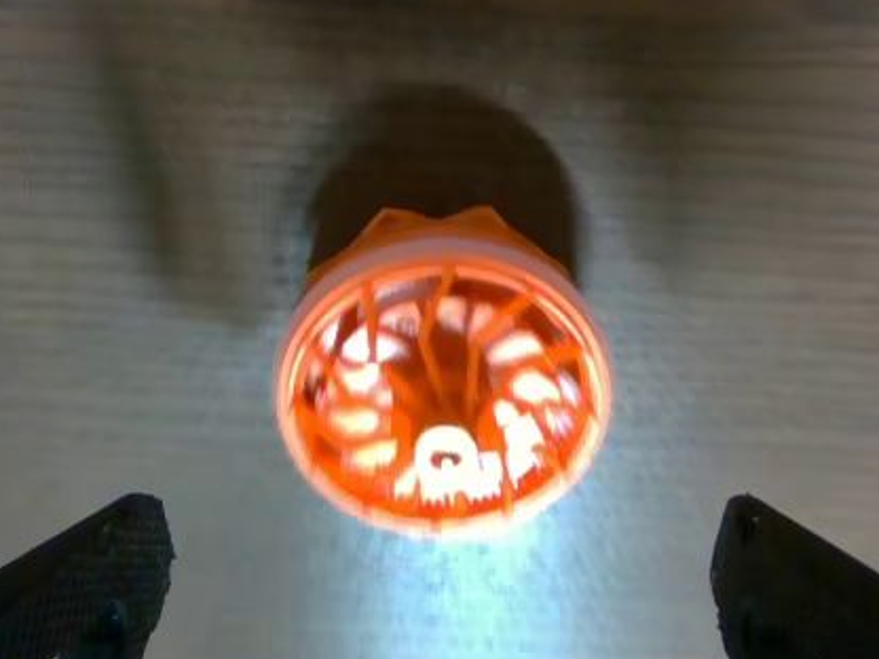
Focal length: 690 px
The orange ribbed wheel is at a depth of 4 inches.
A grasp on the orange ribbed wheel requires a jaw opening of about 2 inches.
